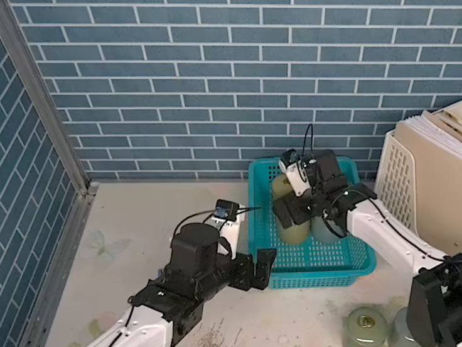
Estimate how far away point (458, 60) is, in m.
1.01
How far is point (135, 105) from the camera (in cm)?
109.8
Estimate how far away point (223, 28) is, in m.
0.95
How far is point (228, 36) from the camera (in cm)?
96.7
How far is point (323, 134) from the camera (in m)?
1.16
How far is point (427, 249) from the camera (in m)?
0.69
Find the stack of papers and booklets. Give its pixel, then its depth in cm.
(456, 139), 88.6 cm
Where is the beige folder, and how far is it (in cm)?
(458, 200), 84.0 cm
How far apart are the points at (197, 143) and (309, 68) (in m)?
0.35
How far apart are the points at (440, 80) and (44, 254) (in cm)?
100.4
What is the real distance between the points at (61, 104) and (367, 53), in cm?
71.3
